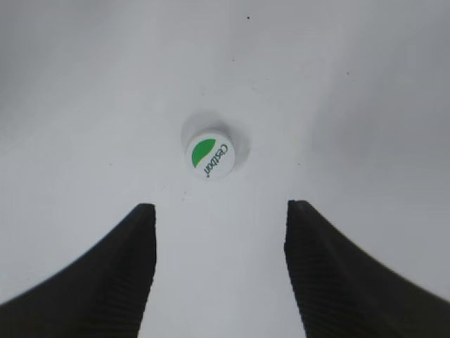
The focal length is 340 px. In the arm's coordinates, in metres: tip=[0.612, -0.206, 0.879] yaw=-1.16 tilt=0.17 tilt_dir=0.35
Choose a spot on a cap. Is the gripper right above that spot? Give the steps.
Cap: pixel (209, 157)
Spot straight below the gripper: (219, 163)
Error right in the image ≈ -0.005 m
Error up in the image ≈ 0.003 m
Image right, in the arm's axes = (cos(yaw), sin(yaw)) = (cos(-1.16), sin(-1.16)) = (0.399, -0.917)
Image up, in the arm's axes = (-sin(yaw), cos(yaw)) = (0.917, 0.399)
Move = error right × image right + error up × image up = -0.005 × (0.399, -0.917) + 0.003 × (0.917, 0.399) = (0.001, 0.006) m
New position = tip + move = (0.612, -0.206) + (0.001, 0.006) = (0.613, -0.200) m
Length of the move = √(0.001² + 0.006²) = 0.006 m
Lined up (within 0.02 m)? 0.006 < 0.02, so yes
